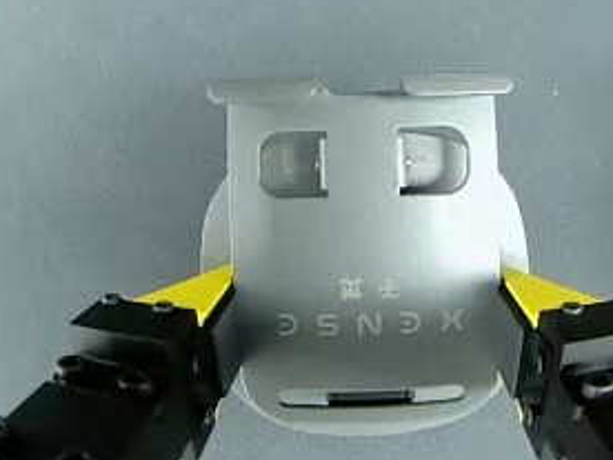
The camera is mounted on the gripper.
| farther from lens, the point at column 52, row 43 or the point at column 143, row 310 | The point at column 52, row 43 |
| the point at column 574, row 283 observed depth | 19.7 centimeters |
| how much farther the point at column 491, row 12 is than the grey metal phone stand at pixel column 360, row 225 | 9.2 centimeters |
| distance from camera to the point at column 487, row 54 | 19.5 centimeters |
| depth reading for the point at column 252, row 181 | 10.3 centimeters |
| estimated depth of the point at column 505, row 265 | 10.7 centimeters |
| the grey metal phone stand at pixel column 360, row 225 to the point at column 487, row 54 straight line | 14.2 centimeters |
